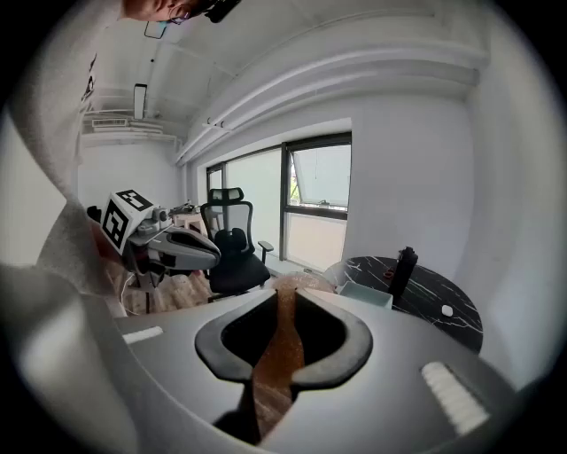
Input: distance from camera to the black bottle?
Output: 0.414 m.
